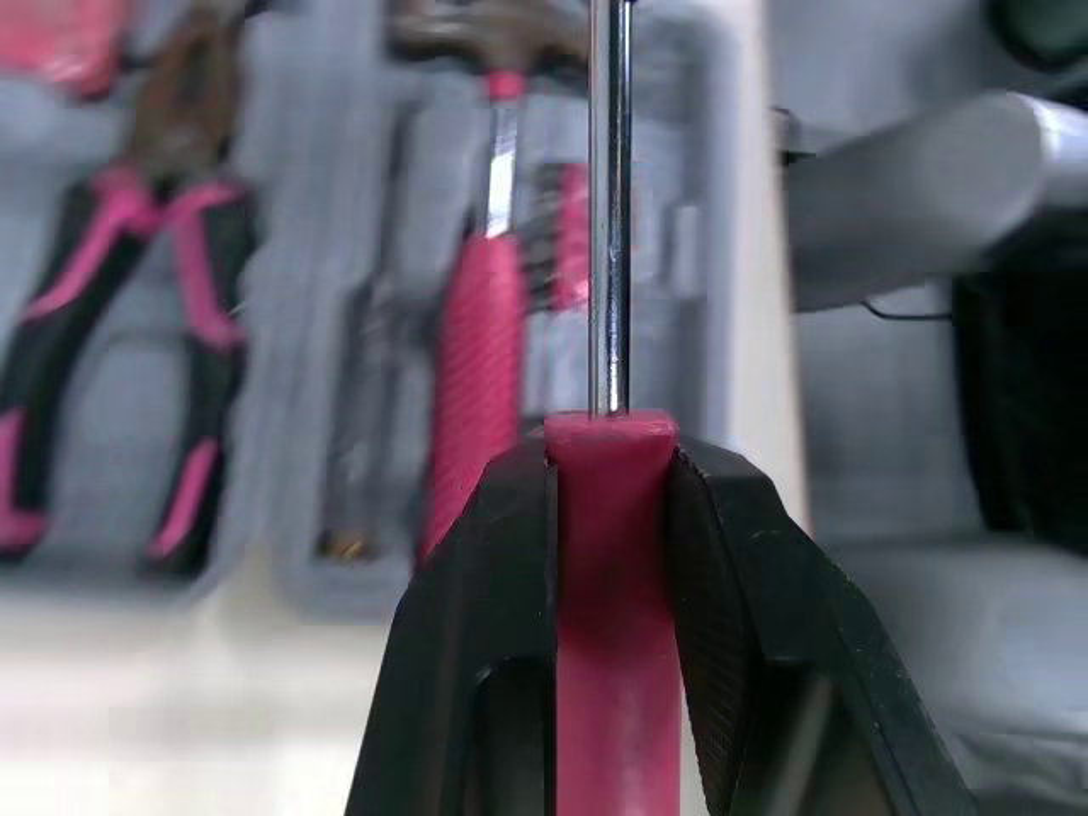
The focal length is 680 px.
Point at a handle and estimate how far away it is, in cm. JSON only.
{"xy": [213, 221], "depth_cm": 17.8}
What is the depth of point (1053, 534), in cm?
30.4
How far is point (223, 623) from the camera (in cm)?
17.3
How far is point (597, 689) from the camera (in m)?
0.09
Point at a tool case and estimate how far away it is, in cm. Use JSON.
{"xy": [311, 153], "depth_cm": 18.8}
